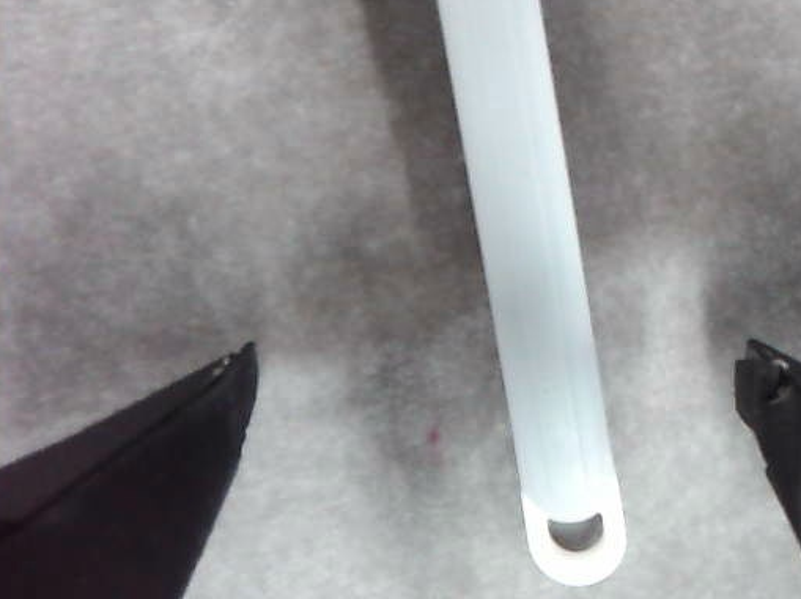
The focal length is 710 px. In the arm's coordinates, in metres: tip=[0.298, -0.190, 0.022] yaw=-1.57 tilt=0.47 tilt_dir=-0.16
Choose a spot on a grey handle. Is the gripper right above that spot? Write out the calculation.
Grey handle: pixel (513, 239)
Where the gripper would land: (500, 366)
Offset right in the picture: about 0.002 m
Offset up in the picture: about 0.022 m
Picture right, in the arm's axes = (cos(yaw), sin(yaw)) = (cos(-1.57), sin(-1.57)) = (0.001, -1.000)
Picture up, in the arm's axes = (-sin(yaw), cos(yaw)) = (1.000, 0.001)
Move = offset right * picture right + offset up * picture up = 0.002 * (0.001, -1.000) + 0.022 * (1.000, 0.001) = (0.022, -0.002) m
Goal = tip + move = (0.298, -0.190) + (0.022, -0.002) = (0.320, -0.192) m
Length of the move = sqrt(0.022^2 + (-0.002)^2) = 0.022 m
Lined up (within 0.02 m)? 0.022 >= 0.02, so no
